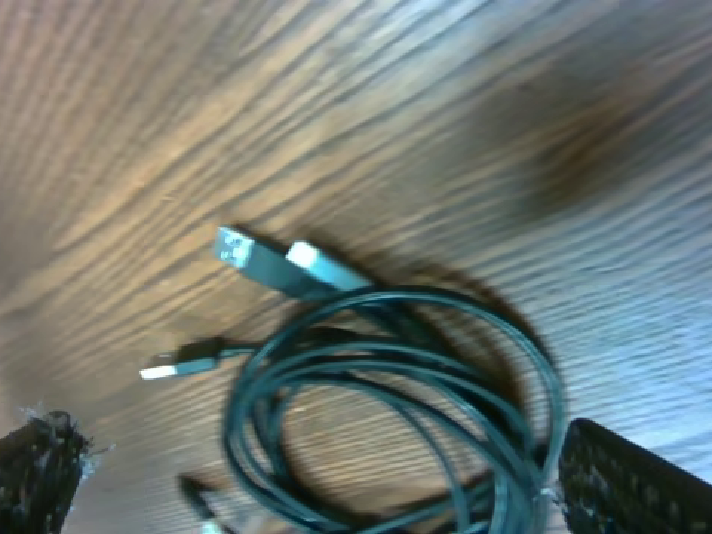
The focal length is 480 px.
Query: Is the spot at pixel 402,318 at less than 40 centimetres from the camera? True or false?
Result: True.
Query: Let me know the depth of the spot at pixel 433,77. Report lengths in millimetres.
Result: Around 130 millimetres.
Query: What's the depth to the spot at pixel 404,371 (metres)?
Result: Around 0.160 metres.
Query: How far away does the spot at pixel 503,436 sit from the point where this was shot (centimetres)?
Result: Around 15.6 centimetres.
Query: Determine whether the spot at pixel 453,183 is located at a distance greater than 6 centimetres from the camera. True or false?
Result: True.
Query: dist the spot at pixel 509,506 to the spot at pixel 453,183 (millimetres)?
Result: Around 110 millimetres.
